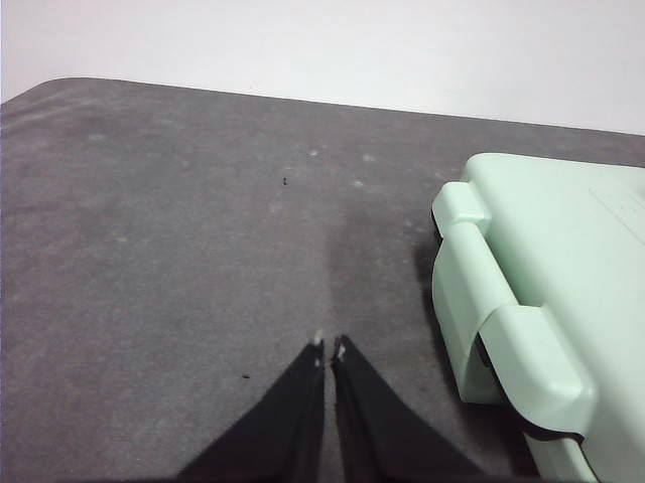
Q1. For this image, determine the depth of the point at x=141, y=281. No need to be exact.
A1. The estimated depth of the point at x=141, y=281 from the camera is 31 centimetres.

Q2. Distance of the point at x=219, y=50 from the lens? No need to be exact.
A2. The point at x=219, y=50 has a depth from the camera of 64 centimetres.

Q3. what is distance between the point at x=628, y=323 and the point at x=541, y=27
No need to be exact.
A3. The direct distance between the point at x=628, y=323 and the point at x=541, y=27 works out to 58 centimetres.

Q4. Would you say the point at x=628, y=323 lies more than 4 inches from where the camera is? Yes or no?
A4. yes

